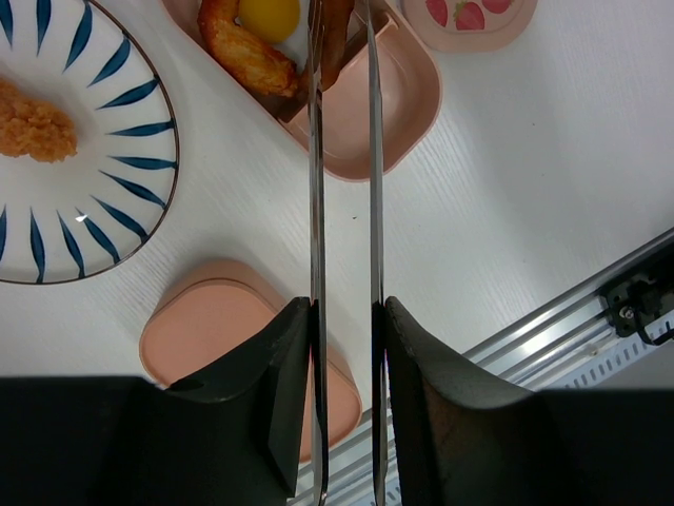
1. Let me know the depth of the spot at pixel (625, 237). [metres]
0.399
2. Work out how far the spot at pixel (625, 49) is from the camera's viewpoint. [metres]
0.328
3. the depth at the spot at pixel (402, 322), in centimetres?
11.7
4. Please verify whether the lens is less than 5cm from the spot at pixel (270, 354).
Nope.
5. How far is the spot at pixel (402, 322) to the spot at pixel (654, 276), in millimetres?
417
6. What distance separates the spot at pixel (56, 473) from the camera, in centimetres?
3.0
